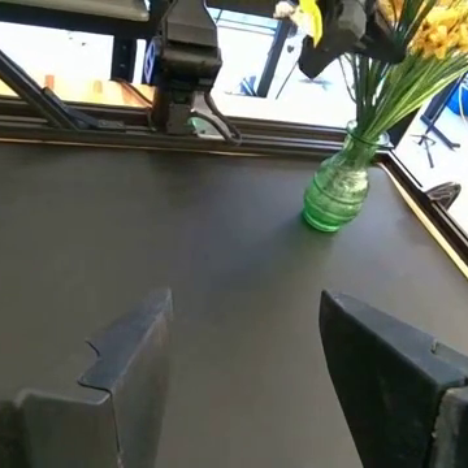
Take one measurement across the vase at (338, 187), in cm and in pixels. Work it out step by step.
True size ≈ 12.5 cm
Opposite edges: (318, 229), (363, 139)
Size in the image = √((363 - 318)² + (229 - 139)²) = 101 px
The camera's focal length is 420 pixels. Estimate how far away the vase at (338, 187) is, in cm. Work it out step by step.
Depth = focal length × true size / size in the image = 420 × 12.5 / 101 = 52.0 cm
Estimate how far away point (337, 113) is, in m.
0.789
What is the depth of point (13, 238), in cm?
42.2
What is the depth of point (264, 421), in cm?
34.5
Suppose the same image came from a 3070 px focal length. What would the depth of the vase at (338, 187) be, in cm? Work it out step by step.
Depth = focal length × true size / size in the image = 3070 × 12.5 / 101 = 380.0 cm
